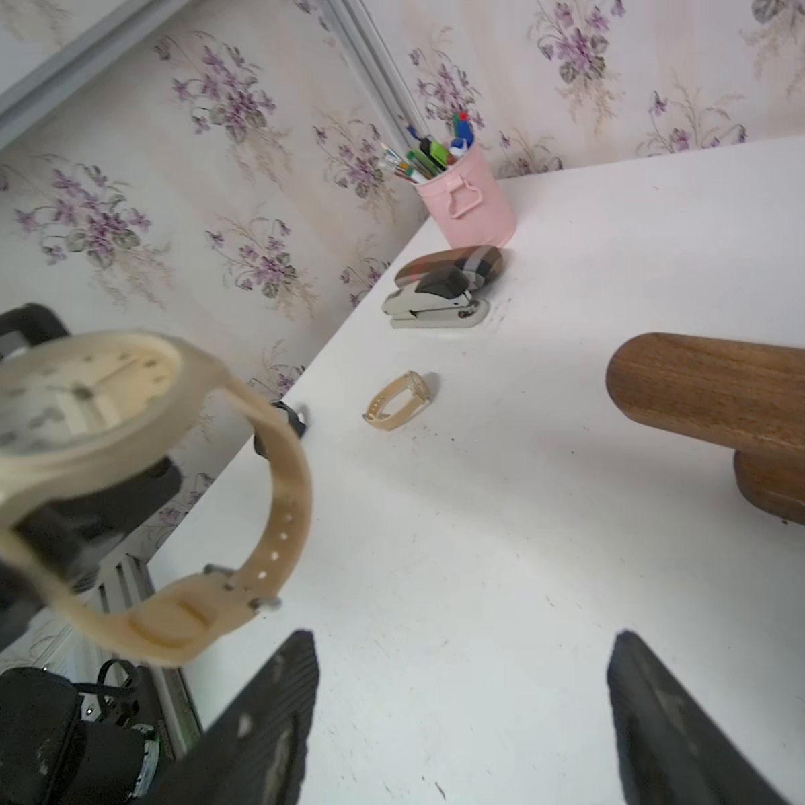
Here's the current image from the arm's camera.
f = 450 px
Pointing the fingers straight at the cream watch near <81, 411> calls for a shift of 5.4 cm left and 5.7 cm up.
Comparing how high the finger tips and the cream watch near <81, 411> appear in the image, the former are lower.
